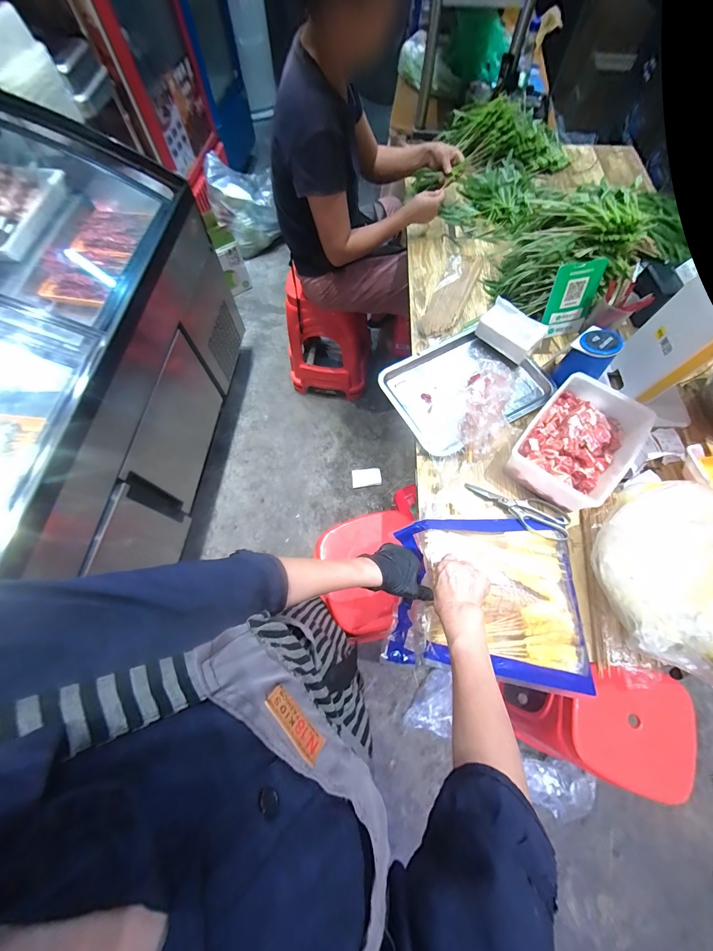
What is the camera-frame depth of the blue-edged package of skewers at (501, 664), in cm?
56.0
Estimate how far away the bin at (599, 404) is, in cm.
62.7
